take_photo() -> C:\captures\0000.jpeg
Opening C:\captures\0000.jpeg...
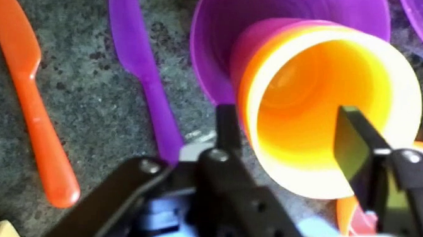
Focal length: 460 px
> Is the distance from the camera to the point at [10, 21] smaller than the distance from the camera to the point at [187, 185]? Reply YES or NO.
NO.
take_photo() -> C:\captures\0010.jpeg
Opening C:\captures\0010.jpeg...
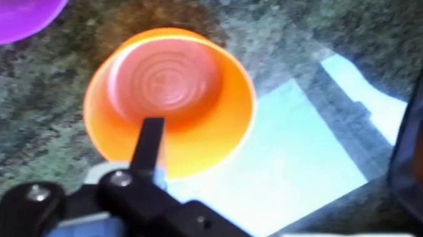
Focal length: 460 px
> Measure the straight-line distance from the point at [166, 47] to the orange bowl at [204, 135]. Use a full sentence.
The segment joining the point at [166, 47] and the orange bowl at [204, 135] has a length of 80 millimeters.
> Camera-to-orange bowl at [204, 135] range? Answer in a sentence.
The distance between the camera and the orange bowl at [204, 135] comes out to 375 millimeters.
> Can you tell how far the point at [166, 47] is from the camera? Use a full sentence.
The picture puts the point at [166, 47] at a depth of 341 millimeters.
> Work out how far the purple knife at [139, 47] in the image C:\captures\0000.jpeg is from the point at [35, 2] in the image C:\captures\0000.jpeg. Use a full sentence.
The direct distance between the purple knife at [139, 47] in the image C:\captures\0000.jpeg and the point at [35, 2] in the image C:\captures\0000.jpeg works out to 71 millimeters.
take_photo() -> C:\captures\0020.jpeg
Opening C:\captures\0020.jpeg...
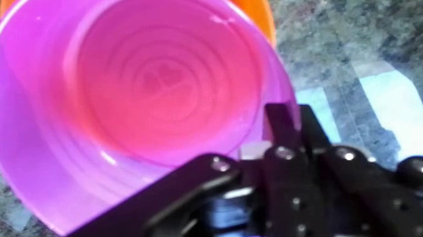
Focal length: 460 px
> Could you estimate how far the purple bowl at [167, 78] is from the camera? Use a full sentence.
The purple bowl at [167, 78] appears at a camera distance of 200 millimeters.
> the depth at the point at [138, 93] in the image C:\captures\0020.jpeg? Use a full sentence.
Judging by eye, the point at [138, 93] in the image C:\captures\0020.jpeg is 205 millimeters from the camera.
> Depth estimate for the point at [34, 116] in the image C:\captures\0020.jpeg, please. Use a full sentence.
The range from the camera to the point at [34, 116] in the image C:\captures\0020.jpeg is 194 millimeters.
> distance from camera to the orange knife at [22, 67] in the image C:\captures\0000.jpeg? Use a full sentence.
The estimated depth of the orange knife at [22, 67] in the image C:\captures\0000.jpeg from the camera is 293 millimeters.
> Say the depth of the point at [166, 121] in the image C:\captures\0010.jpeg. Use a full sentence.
The point at [166, 121] in the image C:\captures\0010.jpeg appears at a camera distance of 380 millimeters.
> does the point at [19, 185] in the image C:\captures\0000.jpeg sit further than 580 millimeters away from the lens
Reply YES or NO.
NO.
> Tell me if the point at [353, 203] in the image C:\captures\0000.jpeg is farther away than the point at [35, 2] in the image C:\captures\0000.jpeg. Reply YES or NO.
YES.
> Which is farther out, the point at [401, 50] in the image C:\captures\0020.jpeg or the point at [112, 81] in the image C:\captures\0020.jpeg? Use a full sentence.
As for the point at [401, 50] in the image C:\captures\0020.jpeg and the point at [112, 81] in the image C:\captures\0020.jpeg, the farther away is the point at [401, 50] in the image C:\captures\0020.jpeg.
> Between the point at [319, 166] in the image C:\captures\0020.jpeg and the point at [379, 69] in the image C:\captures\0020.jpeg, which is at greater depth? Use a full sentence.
Of the point at [319, 166] in the image C:\captures\0020.jpeg and the point at [379, 69] in the image C:\captures\0020.jpeg, the more distant from the viewpoint is the point at [379, 69] in the image C:\captures\0020.jpeg.
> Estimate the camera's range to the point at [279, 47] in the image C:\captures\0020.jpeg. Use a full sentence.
Seen from the camera, the point at [279, 47] in the image C:\captures\0020.jpeg lies at a depth of 251 millimeters.
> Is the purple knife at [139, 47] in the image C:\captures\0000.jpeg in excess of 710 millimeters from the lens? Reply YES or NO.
NO.
